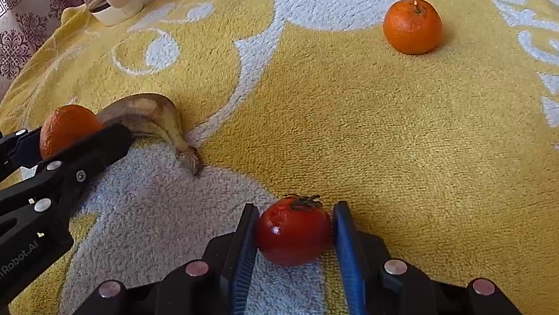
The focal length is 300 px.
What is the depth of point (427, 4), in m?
0.17
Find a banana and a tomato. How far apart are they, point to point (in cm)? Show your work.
Banana: at (146, 115), depth ≈ 17.1 cm
Tomato: at (293, 228), depth ≈ 10.6 cm
Offset in the image plane ≈ 10.4 cm
Depth offset = 17.1 - 10.6 = 6.5 cm
Total distance = √(offset in the image plane² + depth offset²) = √(10.4² + 6.5²) = 12.3 cm
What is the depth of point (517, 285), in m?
0.09
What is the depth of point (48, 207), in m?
0.07
